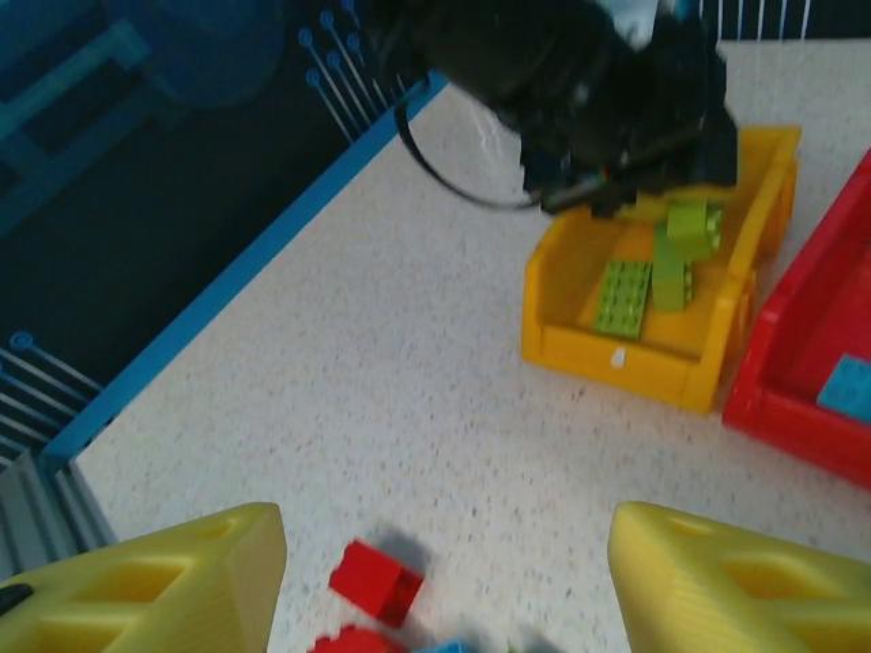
If the picture loses rows of pixels from its top, does the red lego near <370, 578> outlast the small square lime green brick near <621, 302>?
A. no
B. yes
B
To keep a tool well away from the blue brick near <845, 395>, on which side of the small square lime green brick near <621, 302> should it wait, left or right in the image?
A. left
B. right
A
If a vertical line is drawn on the image halfway between the small square lime green brick near <621, 302> and the blue brick near <845, 395>, is the small square lime green brick near <621, 302> to its right or left?
A. right
B. left
B
Suppose the photo is turned upside down. Does the blue brick near <845, 395> end up nearer the bottom than the red lego near <370, 578>?
A. yes
B. no
A
